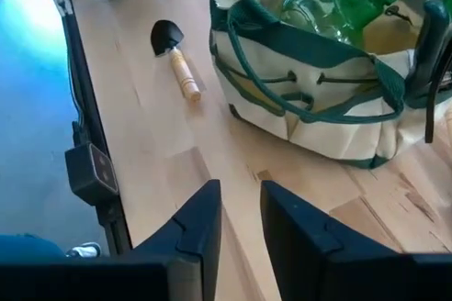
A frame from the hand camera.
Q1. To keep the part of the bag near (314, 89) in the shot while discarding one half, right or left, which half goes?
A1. left

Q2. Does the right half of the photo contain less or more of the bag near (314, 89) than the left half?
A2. more

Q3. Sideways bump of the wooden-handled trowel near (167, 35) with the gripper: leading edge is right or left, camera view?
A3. left

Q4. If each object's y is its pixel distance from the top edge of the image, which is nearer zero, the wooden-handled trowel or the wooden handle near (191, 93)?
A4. the wooden-handled trowel

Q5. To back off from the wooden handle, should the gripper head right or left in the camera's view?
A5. right

